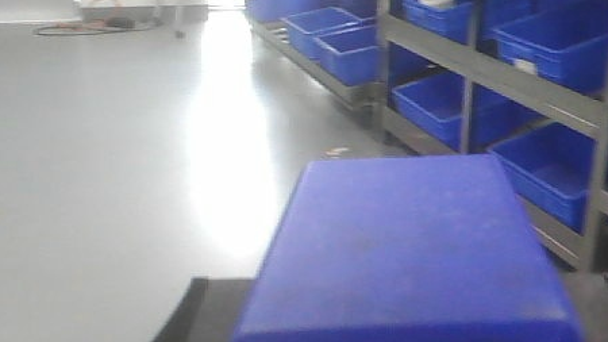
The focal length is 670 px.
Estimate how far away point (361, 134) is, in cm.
299.5
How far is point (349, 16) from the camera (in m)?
3.239
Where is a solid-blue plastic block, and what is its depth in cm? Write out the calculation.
Location: (408, 335)
Endpoints: (239, 320), (576, 320)
Size in the image = 576 − 239 = 337 px
Actual size ≈ 4.0 cm
Distance from the camera = focal length × actual size / size in the image = 670 × 4.0 / 337 = 8.0 cm
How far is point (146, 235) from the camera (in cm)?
207.3
